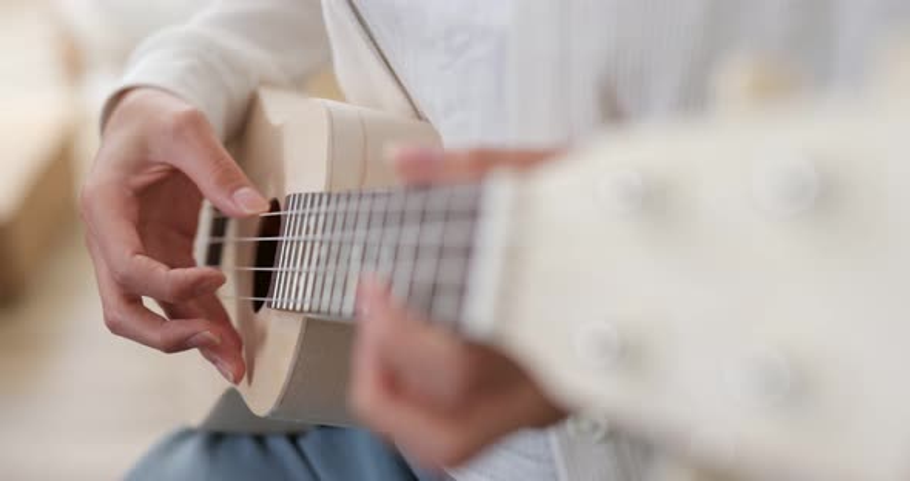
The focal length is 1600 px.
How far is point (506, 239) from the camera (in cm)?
42.3
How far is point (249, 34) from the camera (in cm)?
79.1
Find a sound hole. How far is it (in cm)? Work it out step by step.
Position in the image: (266, 256)
Opposite edges: (256, 312), (275, 199)
Apparent size = sqrt((275 - 256)**2 + (312 - 199)**2) = 115 px
Actual size ~ 4.8 cm
Distance = focal length * actual size / apparent size = 1600 * 4.8 / 115 = 66.8 cm
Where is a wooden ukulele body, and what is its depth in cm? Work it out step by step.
Position in the image: (284, 170)
Opposite edges: (278, 417), (318, 99)
Apparent size = sqrt((318 - 278)**2 + (417 - 99)**2) = 321 px
Actual size ~ 13.1 cm
Distance = focal length * actual size / apparent size = 1600 * 13.1 / 321 = 65.3 cm
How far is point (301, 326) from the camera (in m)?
0.63
